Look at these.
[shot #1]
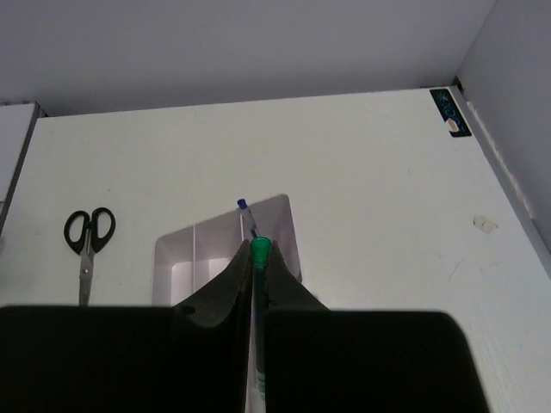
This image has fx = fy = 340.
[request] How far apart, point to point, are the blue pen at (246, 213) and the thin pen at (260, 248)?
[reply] 19.4 cm
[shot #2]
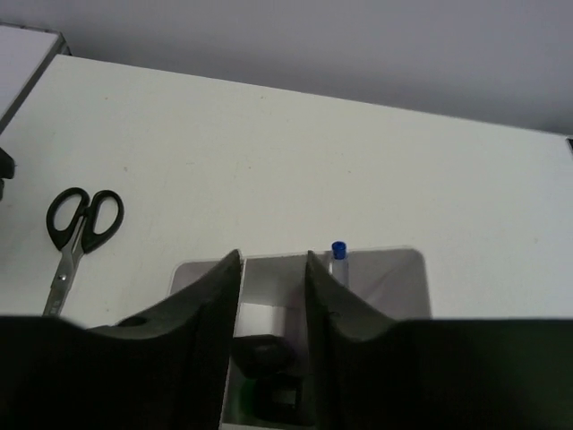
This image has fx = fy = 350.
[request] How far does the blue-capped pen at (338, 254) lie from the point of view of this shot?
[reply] 19.7 cm
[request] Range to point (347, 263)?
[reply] 20.3 cm
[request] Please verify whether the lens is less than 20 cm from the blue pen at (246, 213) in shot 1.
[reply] No
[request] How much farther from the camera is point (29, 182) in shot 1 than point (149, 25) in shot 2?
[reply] 6.4 cm
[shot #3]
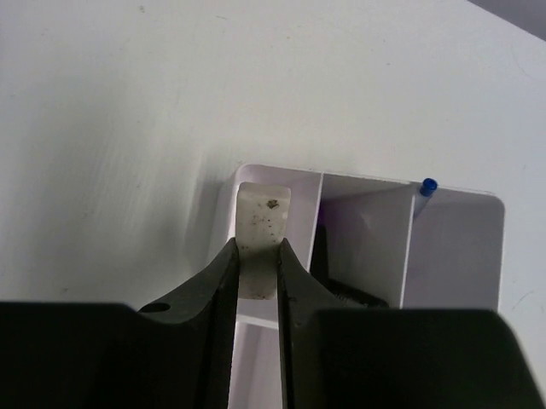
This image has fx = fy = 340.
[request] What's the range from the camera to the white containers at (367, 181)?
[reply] 20.5 cm
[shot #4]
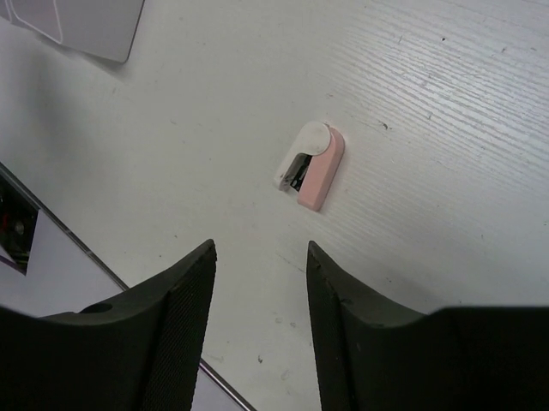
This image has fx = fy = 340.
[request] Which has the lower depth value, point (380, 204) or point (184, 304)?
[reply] Point (184, 304)
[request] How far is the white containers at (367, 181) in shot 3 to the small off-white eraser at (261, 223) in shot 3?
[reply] 10.0 cm
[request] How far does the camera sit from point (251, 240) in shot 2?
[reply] 33.1 cm
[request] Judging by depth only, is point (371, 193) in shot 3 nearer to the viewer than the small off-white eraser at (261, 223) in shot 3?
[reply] No
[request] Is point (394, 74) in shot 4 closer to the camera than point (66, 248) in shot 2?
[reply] Yes
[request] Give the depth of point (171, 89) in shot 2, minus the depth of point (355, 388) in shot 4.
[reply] 35.3 cm
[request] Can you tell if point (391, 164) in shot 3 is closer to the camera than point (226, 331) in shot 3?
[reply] No
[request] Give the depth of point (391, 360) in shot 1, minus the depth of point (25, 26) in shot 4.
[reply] -32.7 cm
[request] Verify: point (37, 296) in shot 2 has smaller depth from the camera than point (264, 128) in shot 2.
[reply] Yes
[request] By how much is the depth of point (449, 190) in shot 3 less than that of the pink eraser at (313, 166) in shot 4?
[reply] 6.4 cm
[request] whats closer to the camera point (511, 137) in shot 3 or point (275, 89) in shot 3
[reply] Point (275, 89) in shot 3
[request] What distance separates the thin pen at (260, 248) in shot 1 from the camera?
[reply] 13.5 cm
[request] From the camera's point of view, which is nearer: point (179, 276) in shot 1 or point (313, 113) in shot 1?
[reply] Point (179, 276) in shot 1
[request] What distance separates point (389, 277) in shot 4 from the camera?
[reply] 26.1 cm
